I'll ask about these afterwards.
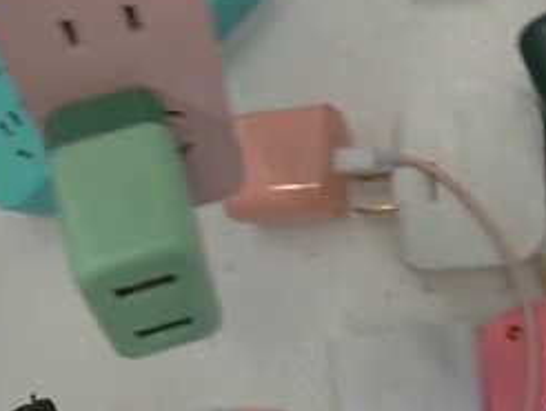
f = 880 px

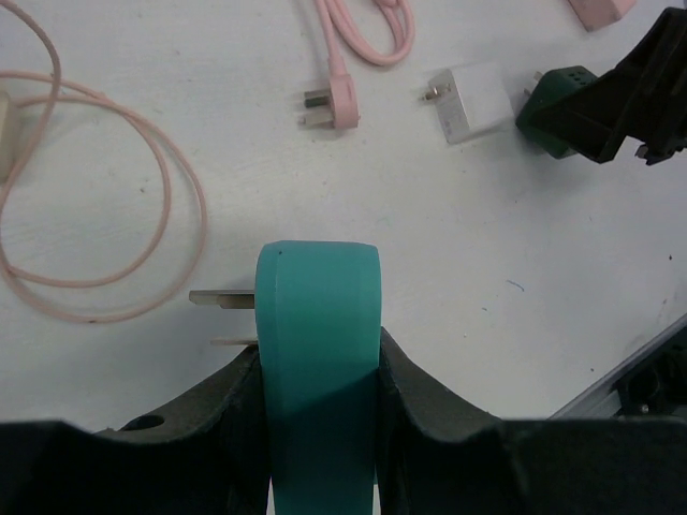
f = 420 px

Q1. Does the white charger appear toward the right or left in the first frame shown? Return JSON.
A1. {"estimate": "right"}

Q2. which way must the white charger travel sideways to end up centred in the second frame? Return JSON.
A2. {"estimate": "left"}

